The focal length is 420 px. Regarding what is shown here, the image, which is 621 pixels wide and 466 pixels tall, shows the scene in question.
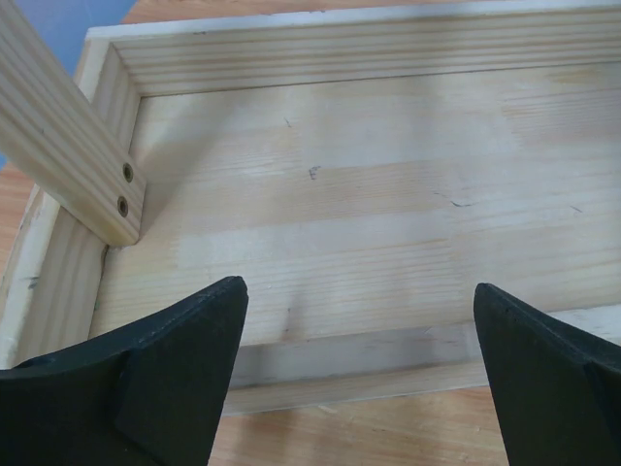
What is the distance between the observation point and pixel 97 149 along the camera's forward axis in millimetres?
219

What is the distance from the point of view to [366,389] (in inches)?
7.24

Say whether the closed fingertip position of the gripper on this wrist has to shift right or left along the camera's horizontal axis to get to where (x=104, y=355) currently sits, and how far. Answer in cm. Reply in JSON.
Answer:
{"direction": "left", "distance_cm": 5.4}

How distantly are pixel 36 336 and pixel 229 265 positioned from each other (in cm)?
9.0

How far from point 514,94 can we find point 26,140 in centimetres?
28.8

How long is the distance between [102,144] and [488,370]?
0.207 meters

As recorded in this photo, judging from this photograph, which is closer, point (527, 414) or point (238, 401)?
point (527, 414)

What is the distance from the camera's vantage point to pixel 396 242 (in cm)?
23.4

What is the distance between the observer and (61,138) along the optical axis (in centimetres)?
19.3

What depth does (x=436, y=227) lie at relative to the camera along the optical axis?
237 millimetres

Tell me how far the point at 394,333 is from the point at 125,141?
217mm

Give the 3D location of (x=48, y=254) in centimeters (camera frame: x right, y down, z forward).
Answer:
(-11.7, 1.0, 20.1)

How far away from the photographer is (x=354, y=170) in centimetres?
26.4

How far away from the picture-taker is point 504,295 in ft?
0.394

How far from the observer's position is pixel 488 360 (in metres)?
0.127

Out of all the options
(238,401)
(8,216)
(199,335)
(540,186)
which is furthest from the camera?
(8,216)

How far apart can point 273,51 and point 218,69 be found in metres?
0.040

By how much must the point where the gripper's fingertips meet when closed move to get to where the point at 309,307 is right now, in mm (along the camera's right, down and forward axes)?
(-16, 19, 70)

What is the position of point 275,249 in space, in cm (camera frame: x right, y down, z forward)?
(-1.9, 1.0, 23.9)

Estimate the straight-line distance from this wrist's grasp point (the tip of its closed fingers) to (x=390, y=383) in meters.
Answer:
0.061

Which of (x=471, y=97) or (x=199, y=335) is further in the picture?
(x=471, y=97)

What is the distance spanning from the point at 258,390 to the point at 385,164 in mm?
160

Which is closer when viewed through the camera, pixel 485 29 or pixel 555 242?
pixel 555 242

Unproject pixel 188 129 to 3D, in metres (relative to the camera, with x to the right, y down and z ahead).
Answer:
(-0.082, -0.070, 0.295)

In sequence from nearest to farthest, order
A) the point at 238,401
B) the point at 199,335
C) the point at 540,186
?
the point at 199,335 → the point at 238,401 → the point at 540,186

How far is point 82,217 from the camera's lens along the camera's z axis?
0.725 ft

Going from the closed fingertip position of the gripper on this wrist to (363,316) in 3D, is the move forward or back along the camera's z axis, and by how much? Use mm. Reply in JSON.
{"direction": "forward", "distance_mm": 65}
